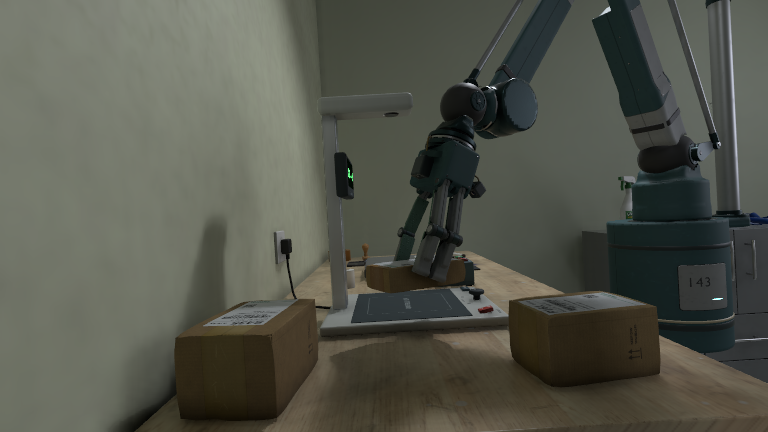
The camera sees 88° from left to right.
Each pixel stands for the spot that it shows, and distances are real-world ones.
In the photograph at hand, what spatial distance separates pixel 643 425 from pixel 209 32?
32.58 inches

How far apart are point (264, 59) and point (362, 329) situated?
2.482ft

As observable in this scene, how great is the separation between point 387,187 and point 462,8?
104.1 centimetres

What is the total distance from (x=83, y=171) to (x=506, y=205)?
2019 millimetres

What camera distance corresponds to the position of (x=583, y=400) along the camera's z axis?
1.427 ft

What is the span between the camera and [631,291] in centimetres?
111.7

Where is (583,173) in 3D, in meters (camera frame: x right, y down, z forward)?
(1.078, -0.230, 2.167)

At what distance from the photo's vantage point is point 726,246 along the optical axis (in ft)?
3.414

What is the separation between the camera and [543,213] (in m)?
2.168

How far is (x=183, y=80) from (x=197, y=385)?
1.407 feet

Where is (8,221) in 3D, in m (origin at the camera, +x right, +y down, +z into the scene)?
(-0.284, 0.004, 0.303)

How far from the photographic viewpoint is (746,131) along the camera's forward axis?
2171 millimetres

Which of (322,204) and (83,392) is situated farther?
(322,204)

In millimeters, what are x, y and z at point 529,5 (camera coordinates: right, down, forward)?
(782, -1131, 2156)

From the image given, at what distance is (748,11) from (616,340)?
269.8cm

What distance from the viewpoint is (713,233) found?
1.026 metres

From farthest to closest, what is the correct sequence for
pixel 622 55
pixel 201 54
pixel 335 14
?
pixel 335 14 → pixel 622 55 → pixel 201 54

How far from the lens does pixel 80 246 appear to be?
374 millimetres

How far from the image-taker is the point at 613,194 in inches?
85.42

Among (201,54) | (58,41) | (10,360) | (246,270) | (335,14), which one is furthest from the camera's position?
(335,14)

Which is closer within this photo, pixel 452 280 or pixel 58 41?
pixel 58 41

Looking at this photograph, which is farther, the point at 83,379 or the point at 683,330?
the point at 683,330

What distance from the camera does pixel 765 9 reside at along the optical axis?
216.5cm
